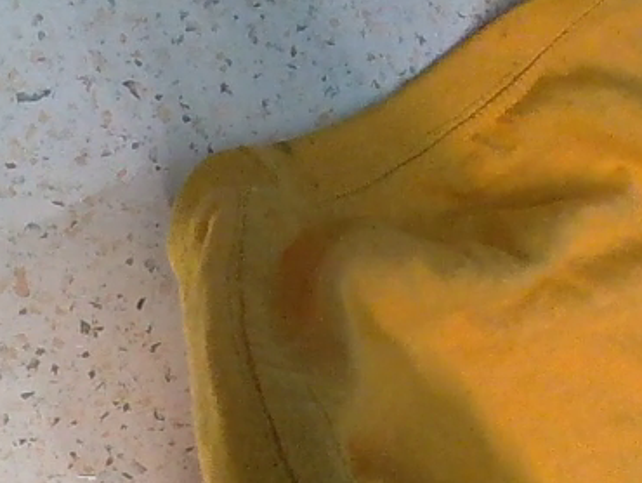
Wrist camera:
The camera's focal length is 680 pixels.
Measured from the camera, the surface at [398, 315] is 20.3 cm away.
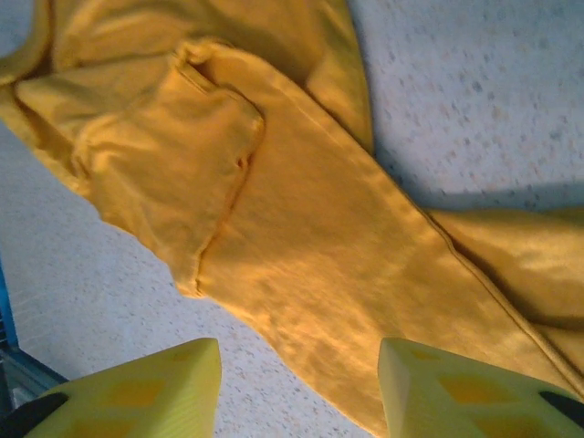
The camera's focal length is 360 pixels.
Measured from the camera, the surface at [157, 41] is 25.8 cm away.
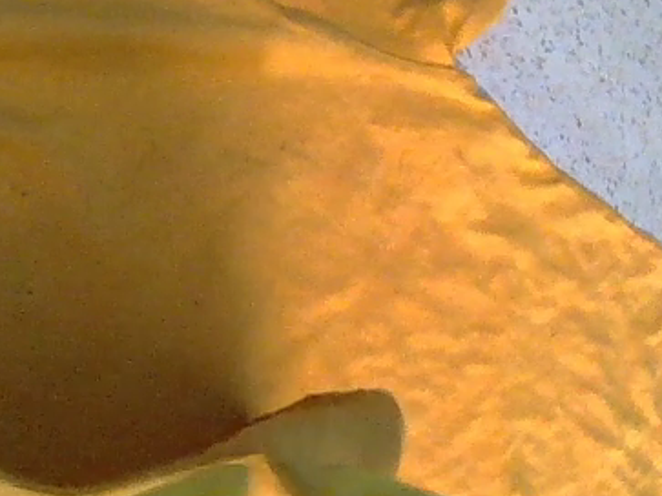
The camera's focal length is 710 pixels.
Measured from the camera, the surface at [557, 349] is 34.1 cm away.
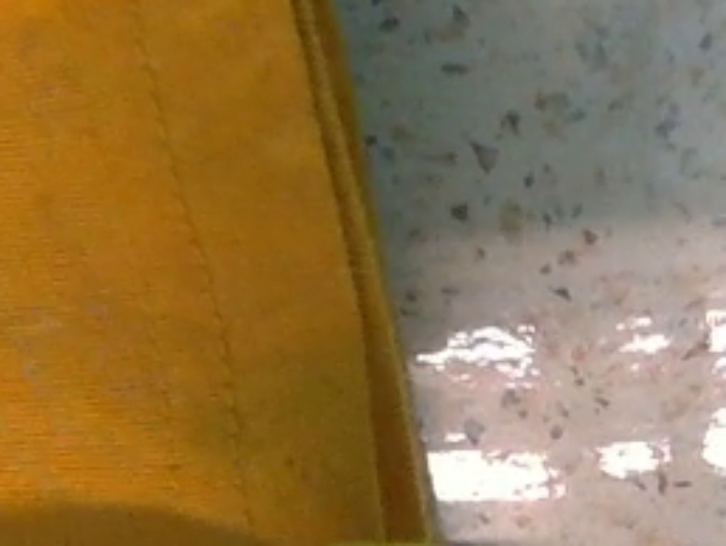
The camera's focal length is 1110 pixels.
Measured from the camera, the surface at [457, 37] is 11.9 cm away.
